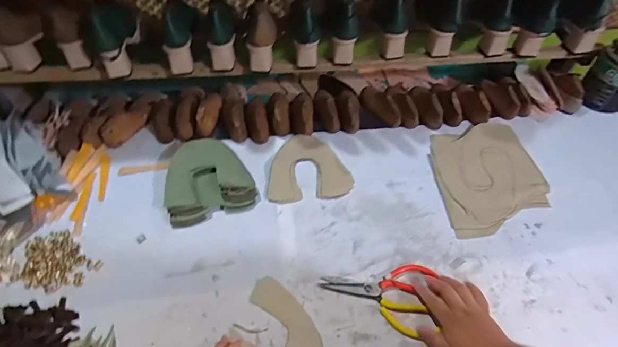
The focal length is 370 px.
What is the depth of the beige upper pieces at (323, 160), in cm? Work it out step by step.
Opposite edges: (268, 181), (354, 182)
Physical size ≈ 18.6 cm
Size in pixels = sqrt((354 - 268)^2 + (182 - 181)^2) = 86 px
Depth = focal length * physical size / size in pixels = 370 * 18.6 / 86 = 80.0 cm
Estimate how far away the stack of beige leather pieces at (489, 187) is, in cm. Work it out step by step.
Opposite edges: (450, 134), (486, 236)
Physical size ≈ 22.6 cm
Size in pixels = sqrt((486 - 450)^2 + (236 - 134)^2) = 108 px
Depth = focal length * physical size / size in pixels = 370 * 22.6 / 108 = 77.4 cm
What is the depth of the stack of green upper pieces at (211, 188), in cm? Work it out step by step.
Opposite edges: (164, 195), (260, 196)
Physical size ≈ 19.5 cm
Size in pixels = sqrt((260 - 164)^2 + (196 - 195)^2) = 96 px
Depth = focal length * physical size / size in pixels = 370 * 19.5 / 96 = 75.2 cm
